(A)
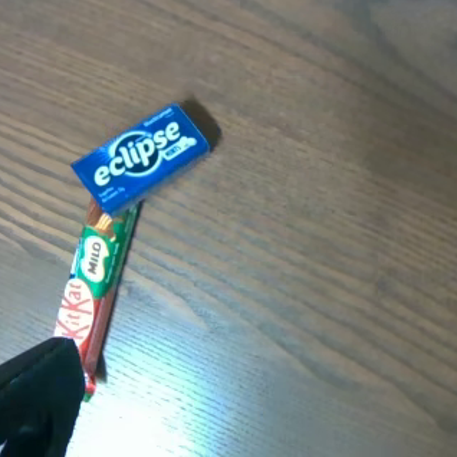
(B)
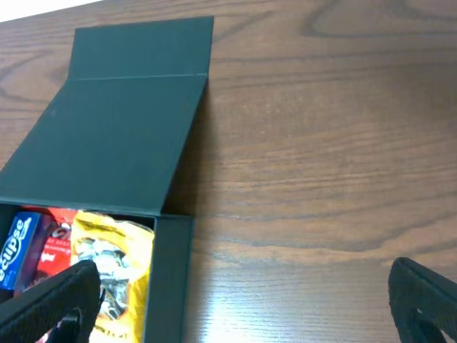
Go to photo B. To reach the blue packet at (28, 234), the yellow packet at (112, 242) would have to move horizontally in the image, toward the left.
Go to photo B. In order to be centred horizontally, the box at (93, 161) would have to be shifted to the right.
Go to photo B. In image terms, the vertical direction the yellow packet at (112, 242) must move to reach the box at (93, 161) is up.
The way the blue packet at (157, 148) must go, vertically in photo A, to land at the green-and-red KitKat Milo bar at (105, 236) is down.
